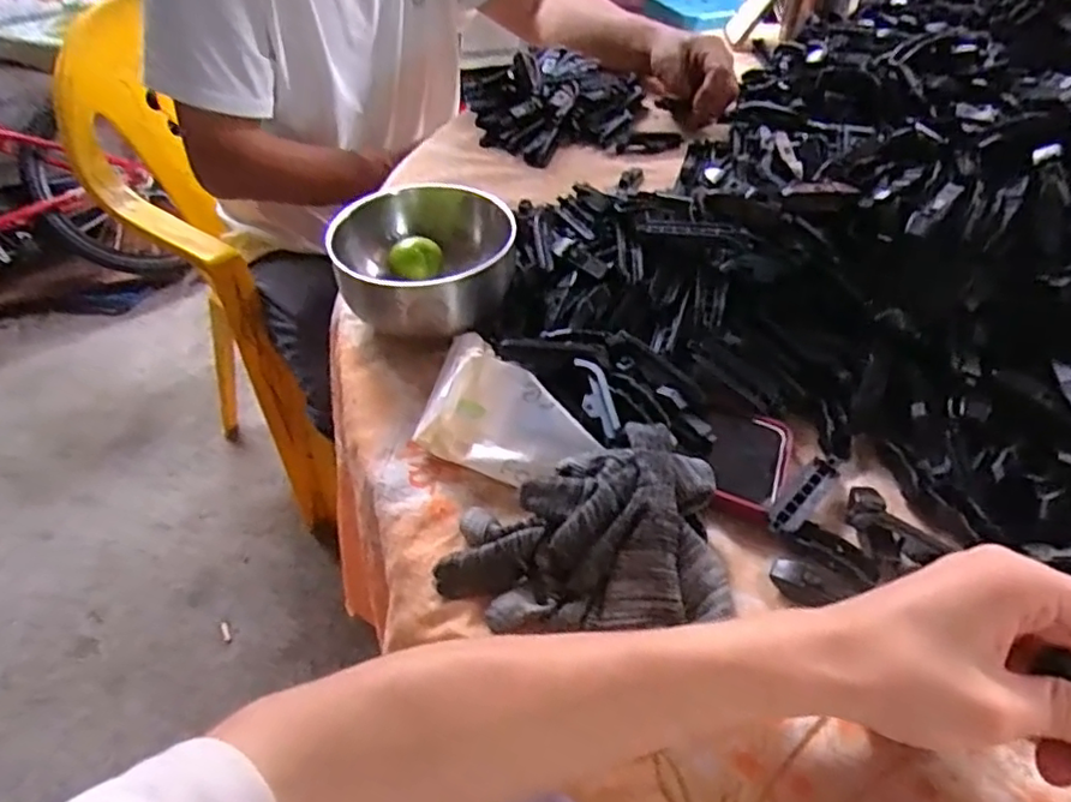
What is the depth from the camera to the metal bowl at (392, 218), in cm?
52.2
